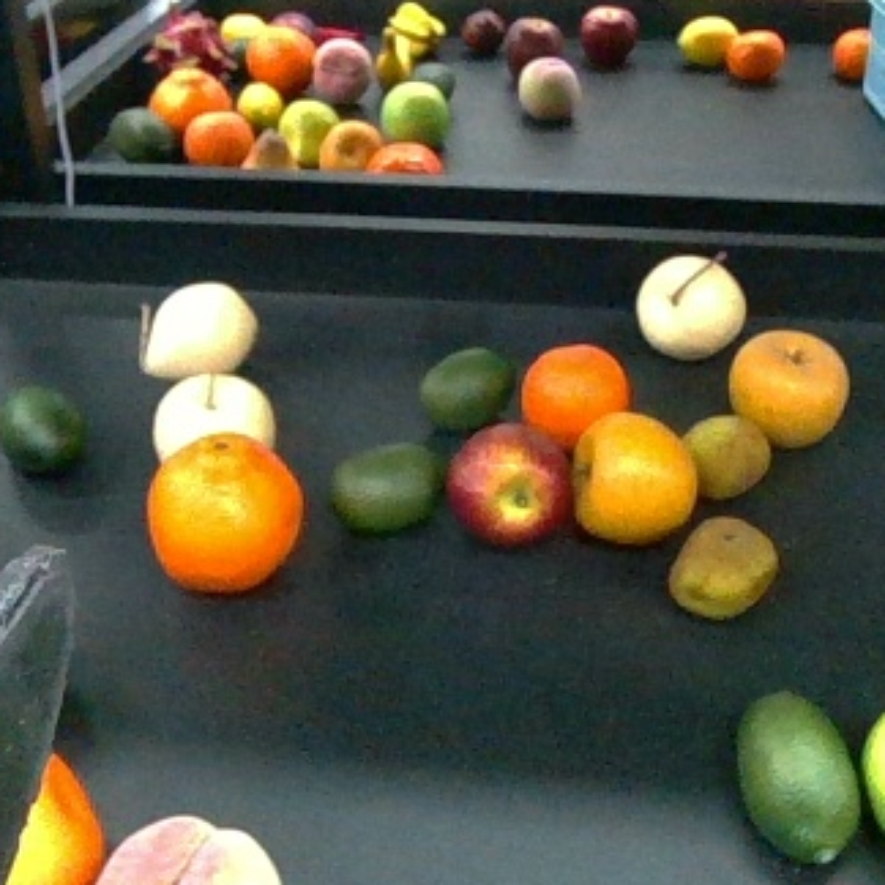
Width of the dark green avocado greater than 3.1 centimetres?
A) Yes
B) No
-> A
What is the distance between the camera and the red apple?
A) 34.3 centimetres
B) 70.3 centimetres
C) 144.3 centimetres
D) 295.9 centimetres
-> B
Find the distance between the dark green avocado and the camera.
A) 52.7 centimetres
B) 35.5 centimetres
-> A
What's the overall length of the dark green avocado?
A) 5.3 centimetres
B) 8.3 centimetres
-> B
